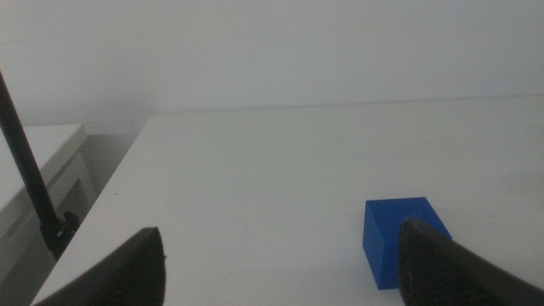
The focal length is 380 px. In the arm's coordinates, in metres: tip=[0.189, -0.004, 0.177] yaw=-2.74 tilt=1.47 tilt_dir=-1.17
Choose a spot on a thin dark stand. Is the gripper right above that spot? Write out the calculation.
Thin dark stand: at (30, 170)
Spot straight below the gripper: below the image
Gap right in the image ≈ -0.284 m
Gap up in the image ≈ 0.294 m
Image right, in the arm's axes = (cos(yaw), sin(yaw)) = (cos(-2.74), sin(-2.74)) = (-0.920, -0.391)
Image up, in the arm's axes = (-sin(yaw), cos(yaw)) = (0.391, -0.920)
Move = gap right × image right + gap up × image up = -0.284 × (-0.920, -0.391) + 0.294 × (0.391, -0.920) = (0.376, -0.159) m
Target = tip + move = (0.189, -0.004) + (0.376, -0.159) = (0.565, -0.163) m
Length of the move = √(0.376² + (-0.159)²) = 0.408 m
Lined up (within 0.02 m)? 0.408 ≥ 0.02, so no
